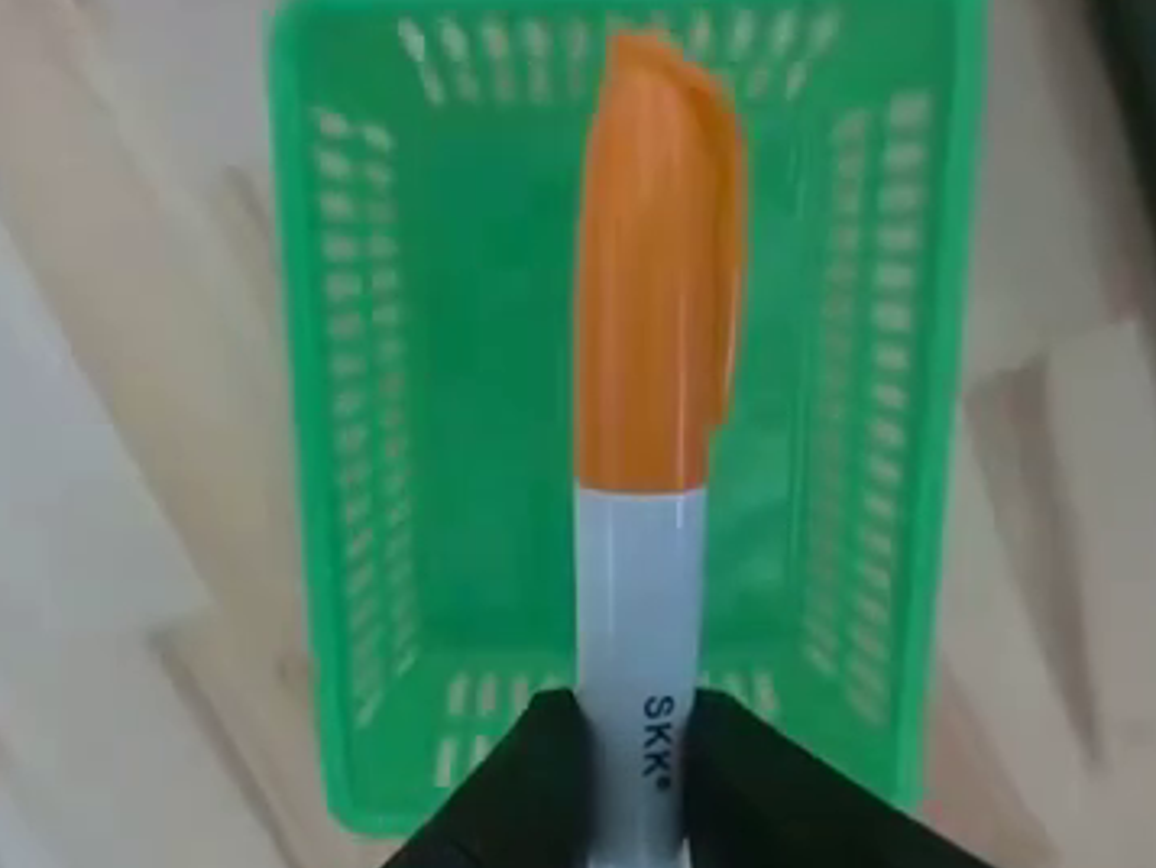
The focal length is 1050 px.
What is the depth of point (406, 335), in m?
0.226
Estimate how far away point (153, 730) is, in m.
0.265
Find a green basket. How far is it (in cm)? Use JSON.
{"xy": [438, 72], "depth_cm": 19.2}
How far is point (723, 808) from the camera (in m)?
0.086
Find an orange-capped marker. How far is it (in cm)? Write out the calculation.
Pixel: (662, 221)
Edge pixels: (576, 498), (705, 506)
Apparent size = sqrt((705 - 576)^2 + (506 - 498)^2) = 129 px
Physical size ≈ 1.1 cm
Depth = focal length * physical size / apparent size = 1050 * 1.1 / 129 = 9.0 cm
